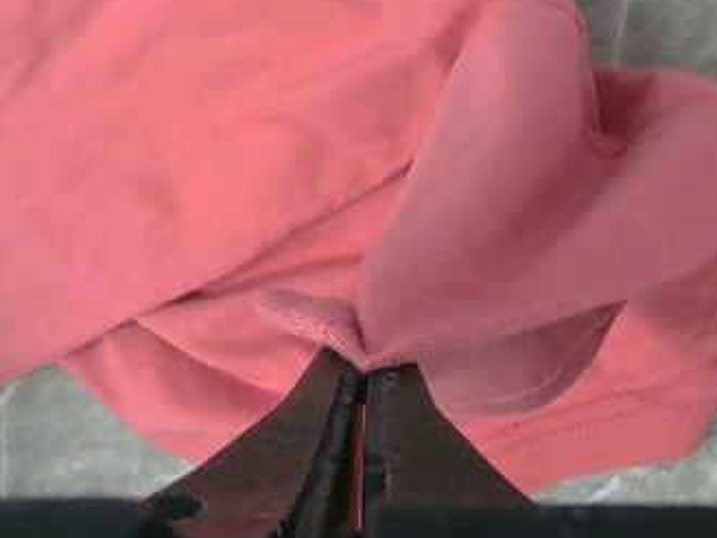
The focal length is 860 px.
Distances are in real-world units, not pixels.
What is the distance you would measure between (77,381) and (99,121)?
12.4 cm

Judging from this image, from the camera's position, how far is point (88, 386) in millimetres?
412

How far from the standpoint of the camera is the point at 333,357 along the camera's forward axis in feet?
0.427

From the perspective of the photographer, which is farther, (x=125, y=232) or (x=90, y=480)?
(x=90, y=480)

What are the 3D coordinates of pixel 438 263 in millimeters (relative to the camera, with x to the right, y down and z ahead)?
(17, -1, 180)

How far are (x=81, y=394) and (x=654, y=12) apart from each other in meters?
0.311

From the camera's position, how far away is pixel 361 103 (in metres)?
0.326

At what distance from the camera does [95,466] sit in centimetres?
43.0

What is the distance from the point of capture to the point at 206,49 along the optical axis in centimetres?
36.3

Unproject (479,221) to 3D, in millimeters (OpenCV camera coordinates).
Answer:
(27, -10, 188)

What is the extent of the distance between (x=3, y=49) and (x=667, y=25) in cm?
29.9

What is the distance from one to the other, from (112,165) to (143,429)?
0.121 m

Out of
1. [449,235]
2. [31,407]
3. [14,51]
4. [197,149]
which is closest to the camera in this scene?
[449,235]

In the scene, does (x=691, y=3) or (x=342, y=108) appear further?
(x=342, y=108)

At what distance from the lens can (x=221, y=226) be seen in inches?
14.62

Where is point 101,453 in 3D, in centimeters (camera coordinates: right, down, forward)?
(-12.5, 9.0, 42.7)

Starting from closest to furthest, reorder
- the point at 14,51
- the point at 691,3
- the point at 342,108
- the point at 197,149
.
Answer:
the point at 691,3 → the point at 342,108 → the point at 197,149 → the point at 14,51

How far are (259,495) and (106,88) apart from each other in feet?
1.115

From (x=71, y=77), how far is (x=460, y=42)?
19.2 centimetres

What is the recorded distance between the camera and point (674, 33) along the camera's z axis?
0.291m

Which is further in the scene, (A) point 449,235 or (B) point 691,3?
(B) point 691,3

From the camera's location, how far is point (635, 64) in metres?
0.298

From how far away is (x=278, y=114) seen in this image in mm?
352
